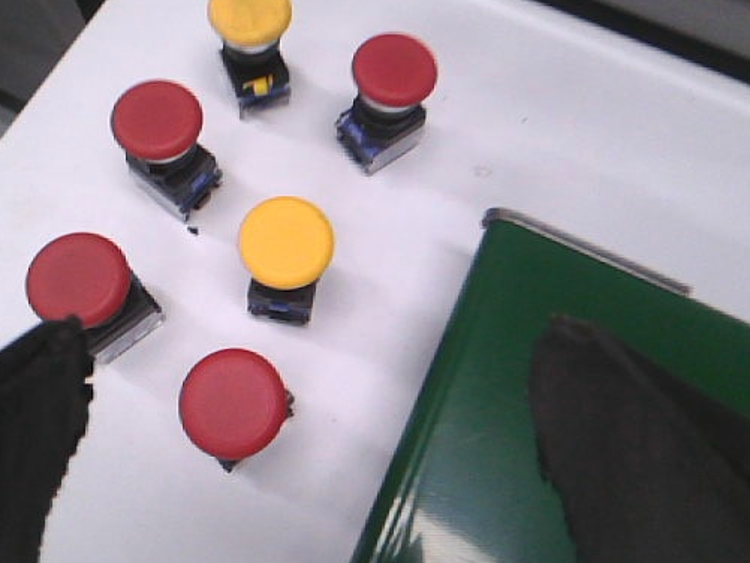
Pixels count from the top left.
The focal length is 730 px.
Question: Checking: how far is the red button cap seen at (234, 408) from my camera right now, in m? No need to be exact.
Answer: approx. 0.26 m

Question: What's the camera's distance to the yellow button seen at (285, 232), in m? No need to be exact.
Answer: approx. 0.29 m

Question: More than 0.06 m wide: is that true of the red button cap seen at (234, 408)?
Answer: nope

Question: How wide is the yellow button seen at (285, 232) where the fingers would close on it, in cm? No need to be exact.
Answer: approx. 4 cm

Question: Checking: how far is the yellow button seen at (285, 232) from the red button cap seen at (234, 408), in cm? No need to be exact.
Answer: approx. 7 cm

